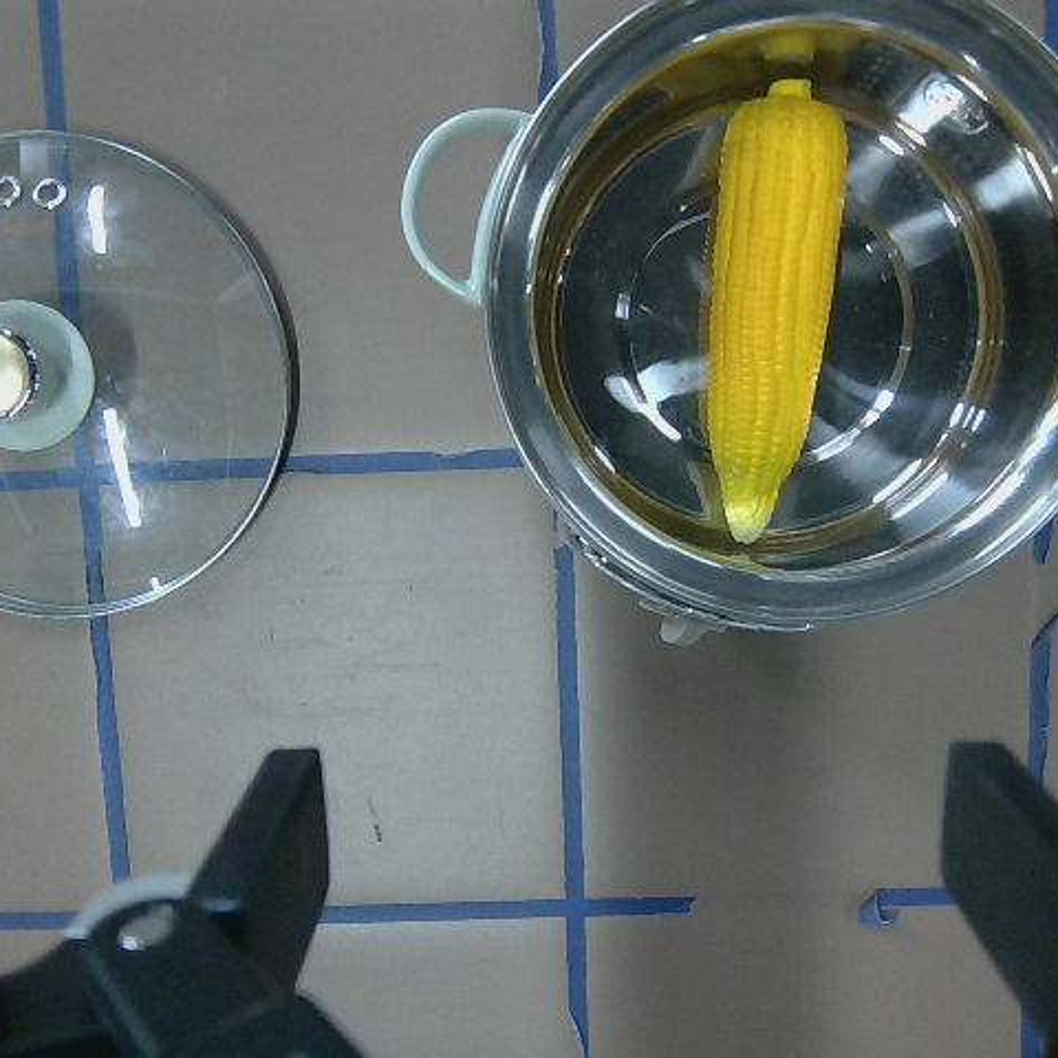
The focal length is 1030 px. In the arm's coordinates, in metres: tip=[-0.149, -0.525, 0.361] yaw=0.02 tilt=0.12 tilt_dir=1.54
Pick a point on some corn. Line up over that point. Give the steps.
Corn: at (783, 148)
Spot straight below the gripper: (599, 572)
Error right in the image ≈ 0.073 m
Error up in the image ≈ 0.164 m
Image right, in the arm's axes = (cos(yaw), sin(yaw)) = (cos(0.02), sin(0.02)) = (1.000, 0.020)
Image up, in the arm's axes = (-sin(yaw), cos(yaw)) = (-0.020, 1.000)
Move = error right · image right + error up · image up = 0.073 · (1.000, 0.020) + 0.164 · (-0.020, 1.000) = (0.070, 0.165) m
Target = tip + move = (-0.149, -0.525) + (0.070, 0.165) = (-0.079, -0.360) m
Distance to move = √(0.070² + 0.165²) = 0.179 m
Lined up already (within 0.02 m)? 0.179 ≥ 0.02, so no
